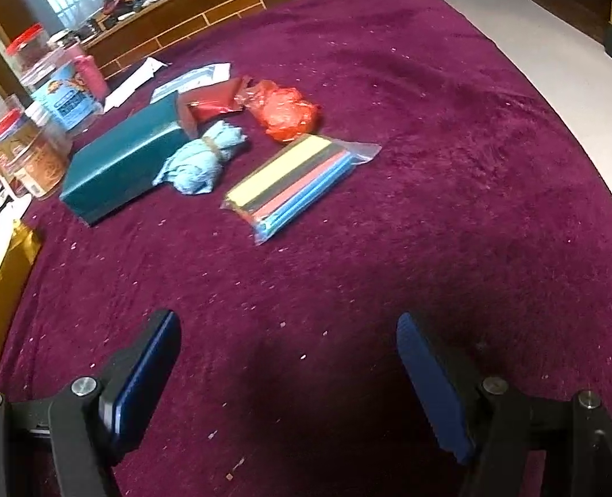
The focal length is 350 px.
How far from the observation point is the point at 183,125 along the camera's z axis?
279 millimetres

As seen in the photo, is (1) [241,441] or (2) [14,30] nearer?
(1) [241,441]

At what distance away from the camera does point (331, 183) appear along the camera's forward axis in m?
0.23

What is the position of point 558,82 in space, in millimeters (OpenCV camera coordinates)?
(1200, -738, 1202)

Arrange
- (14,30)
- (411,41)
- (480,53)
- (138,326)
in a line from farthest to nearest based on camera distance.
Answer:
1. (14,30)
2. (411,41)
3. (480,53)
4. (138,326)

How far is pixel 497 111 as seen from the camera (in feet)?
0.73

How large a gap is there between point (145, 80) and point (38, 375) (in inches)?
20.46

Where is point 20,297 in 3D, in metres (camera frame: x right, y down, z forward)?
(-0.317, 0.064, 0.299)

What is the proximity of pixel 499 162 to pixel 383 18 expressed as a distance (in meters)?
0.31

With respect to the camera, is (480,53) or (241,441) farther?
(480,53)

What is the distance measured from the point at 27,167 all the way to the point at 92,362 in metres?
0.34

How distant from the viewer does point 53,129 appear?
1.479 ft

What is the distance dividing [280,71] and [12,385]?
0.45m

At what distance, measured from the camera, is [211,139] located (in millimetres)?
276

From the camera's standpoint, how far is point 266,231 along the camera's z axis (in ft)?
0.71

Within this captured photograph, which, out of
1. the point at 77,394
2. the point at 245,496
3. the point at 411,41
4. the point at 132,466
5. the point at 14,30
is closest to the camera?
the point at 77,394

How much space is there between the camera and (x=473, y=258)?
175mm

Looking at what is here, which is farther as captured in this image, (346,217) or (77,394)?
(346,217)

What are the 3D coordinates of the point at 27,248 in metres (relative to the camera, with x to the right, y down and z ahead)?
(-0.323, 0.007, 0.319)

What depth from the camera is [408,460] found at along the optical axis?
5.13 inches

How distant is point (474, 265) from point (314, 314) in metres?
0.09

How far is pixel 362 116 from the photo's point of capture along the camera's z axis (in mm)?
278

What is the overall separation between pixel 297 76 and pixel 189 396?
1.095 feet
